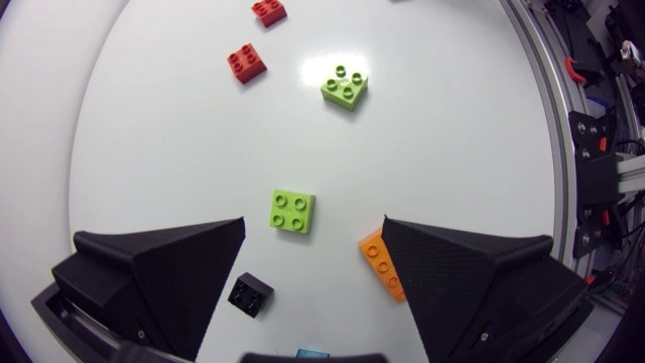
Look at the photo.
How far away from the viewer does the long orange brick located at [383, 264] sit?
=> 0.159 m
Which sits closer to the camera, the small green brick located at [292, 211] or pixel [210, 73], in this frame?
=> The small green brick located at [292, 211]
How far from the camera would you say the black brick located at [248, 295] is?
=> 0.175 m
